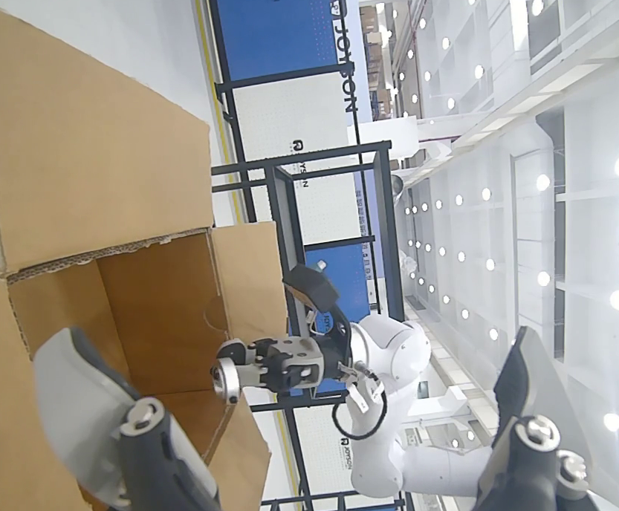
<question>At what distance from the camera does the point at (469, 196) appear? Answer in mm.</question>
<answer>That's 6729mm.</answer>
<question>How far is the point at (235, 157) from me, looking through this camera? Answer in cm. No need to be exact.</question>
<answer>About 340cm.</answer>
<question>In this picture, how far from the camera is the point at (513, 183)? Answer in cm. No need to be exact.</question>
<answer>Somewhere near 561cm.</answer>
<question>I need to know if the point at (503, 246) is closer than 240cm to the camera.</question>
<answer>no</answer>
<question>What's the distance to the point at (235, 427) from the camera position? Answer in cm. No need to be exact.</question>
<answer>It's 44cm away.</answer>
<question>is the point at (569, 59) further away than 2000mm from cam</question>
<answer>yes</answer>
